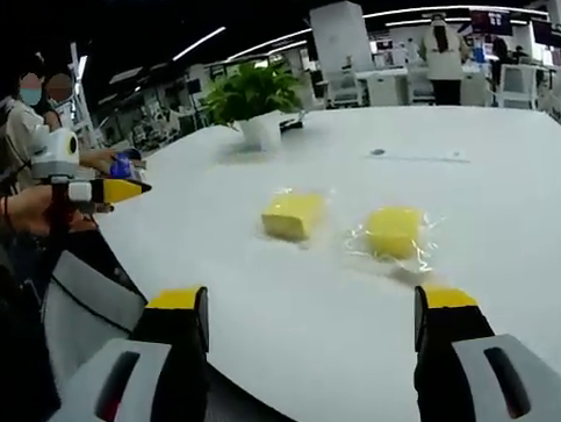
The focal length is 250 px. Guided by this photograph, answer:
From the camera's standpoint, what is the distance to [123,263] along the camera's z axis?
485 mm

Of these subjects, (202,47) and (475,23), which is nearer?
(475,23)

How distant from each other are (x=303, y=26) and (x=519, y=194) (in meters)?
6.306

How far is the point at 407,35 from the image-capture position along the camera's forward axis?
455.6 cm

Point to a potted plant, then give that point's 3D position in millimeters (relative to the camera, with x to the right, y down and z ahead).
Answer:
[252,100], at (-103, -372, 774)

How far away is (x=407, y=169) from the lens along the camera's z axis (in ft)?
1.626

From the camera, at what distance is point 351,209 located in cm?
43.5

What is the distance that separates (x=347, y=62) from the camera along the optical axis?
474.4cm

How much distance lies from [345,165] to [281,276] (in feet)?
1.200

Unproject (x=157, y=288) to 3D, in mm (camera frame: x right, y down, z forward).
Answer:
(-223, 144, 388)

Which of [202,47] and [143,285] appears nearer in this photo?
[143,285]

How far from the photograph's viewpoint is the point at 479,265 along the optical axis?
0.235m

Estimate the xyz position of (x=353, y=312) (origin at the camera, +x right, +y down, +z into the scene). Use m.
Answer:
(0.082, 0.121, 0.262)

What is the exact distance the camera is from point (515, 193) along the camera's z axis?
11.68 inches

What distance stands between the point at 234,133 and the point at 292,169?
83.6cm

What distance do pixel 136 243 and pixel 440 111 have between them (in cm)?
117.9

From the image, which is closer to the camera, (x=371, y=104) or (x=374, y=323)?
(x=374, y=323)

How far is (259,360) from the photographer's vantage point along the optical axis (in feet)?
0.790
